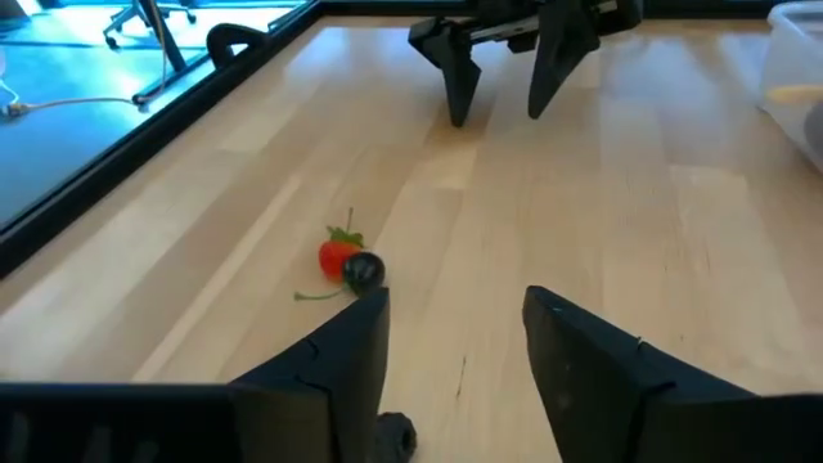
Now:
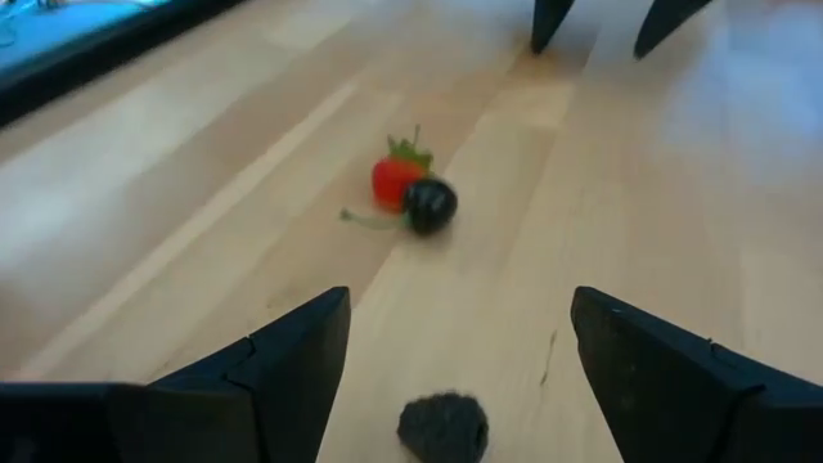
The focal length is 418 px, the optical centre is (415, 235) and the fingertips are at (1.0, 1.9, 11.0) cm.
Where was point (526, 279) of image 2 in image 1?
[444, 317]
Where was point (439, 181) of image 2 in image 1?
[369, 254]
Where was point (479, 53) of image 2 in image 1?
[399, 130]
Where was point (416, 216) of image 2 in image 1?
[352, 286]
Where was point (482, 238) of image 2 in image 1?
[409, 291]
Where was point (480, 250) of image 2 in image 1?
[407, 301]
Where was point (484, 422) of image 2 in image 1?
[411, 430]
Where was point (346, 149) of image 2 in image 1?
[297, 237]
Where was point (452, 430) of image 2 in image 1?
[384, 439]
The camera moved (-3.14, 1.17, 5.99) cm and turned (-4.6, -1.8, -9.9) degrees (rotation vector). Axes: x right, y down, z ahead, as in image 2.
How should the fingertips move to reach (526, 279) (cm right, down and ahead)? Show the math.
Same point in image 1: (444, 317)
Lens distortion: small
Without the rotation = (444, 317) rotated by (4.6, 1.8, 9.9) degrees = (445, 288)
Shift in x = 445 - 526 = -81 px
Pixels from centre = 445 - 415 = 30 px
Depth = (focal length × move right - pixels from centre × move ahead) / shift = (418 × (-3.14) - 30 × 5.99) / (-81) = (-1312.52 - 179.7) / (-81) = -1492.22 / (-81) = 18.4 cm
Right of the camera = (x - centre x) × depth / focal length = (526 - 415) × 18.4 / 418 = 4.9 cm
Down from the camera = (y - centre y) × depth / focal length = (279 - 235) × 18.4 / 418 = 1.9 cm
Offset = (right, down, depth) - fingertips = (4.9, 1.9, 18.4) - (1.0, 1.9, 11.0) = (3.9, 0.0, 7.4) cm
If I closed now, would that point be between the fingertips? no
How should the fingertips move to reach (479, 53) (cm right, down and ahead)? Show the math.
Same point in image 1: (399, 130)
Lens distortion: small
Without the rotation = (399, 130) rotated by (4.6, 1.8, 9.9) degrees = (434, 94)
Shift in x = 434 - 479 = -45 px
Pixels from centre = 434 - 415 = 19 px
Depth = (focal length × move right - pixels from centre × move ahead) / shift = (418 × (-3.14) - 19 × 5.99) / (-45) = (-1312.52 - 113.81) / (-45) = -1426.33 / (-45) = 31.7 cm
Right of the camera = (x - centre x) × depth / focal length = (479 - 415) × 31.7 / 418 = 4.9 cm
Down from the camera = (y - centre y) × depth / focal length = (53 - 235) × 31.7 / 418 = -13.8 cm
Offset = (right, down, depth) - fingertips = (4.9, -13.8, 31.7) - (1.0, 1.9, 11.0) = (3.9, -15.7, 20.7) cm
If I closed now, would that point be between the fingertips? no
